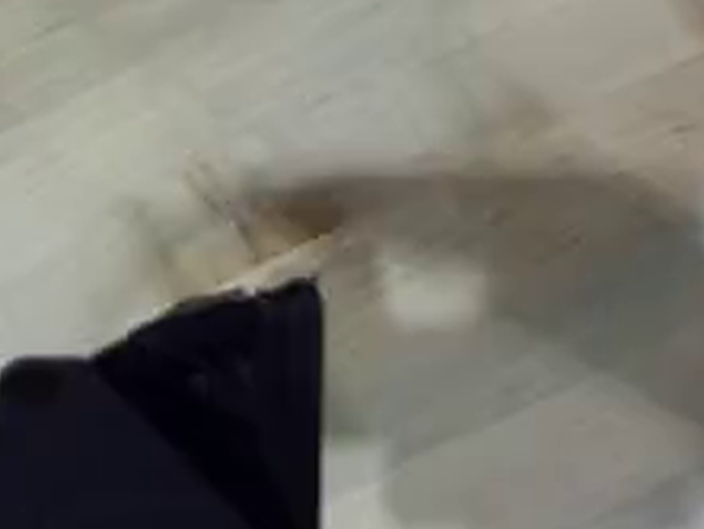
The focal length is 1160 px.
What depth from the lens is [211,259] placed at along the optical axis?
0.444 m

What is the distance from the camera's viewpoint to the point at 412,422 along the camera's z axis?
0.439m

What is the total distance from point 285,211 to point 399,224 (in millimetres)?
44

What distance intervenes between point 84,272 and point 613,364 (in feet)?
0.669

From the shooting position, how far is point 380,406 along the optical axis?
1.441 feet

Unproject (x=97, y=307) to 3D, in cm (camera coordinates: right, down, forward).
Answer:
(-9.8, 1.6, 44.6)

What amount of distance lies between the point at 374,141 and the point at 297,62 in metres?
0.043

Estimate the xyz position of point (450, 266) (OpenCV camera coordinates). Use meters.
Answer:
(0.037, 0.000, 0.440)

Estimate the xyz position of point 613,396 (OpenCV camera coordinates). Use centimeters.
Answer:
(9.7, 4.9, 43.6)

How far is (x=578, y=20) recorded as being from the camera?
1.446 feet

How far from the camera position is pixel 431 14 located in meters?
0.443

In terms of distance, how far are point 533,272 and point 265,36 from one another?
13.7cm

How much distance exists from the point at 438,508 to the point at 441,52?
0.172m

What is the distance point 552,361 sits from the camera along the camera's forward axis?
0.437m

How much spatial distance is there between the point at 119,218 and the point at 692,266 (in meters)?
0.218

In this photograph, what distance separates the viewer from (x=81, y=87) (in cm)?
44.9

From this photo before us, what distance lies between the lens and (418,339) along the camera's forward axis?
0.440 m

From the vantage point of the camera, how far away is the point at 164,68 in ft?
1.469
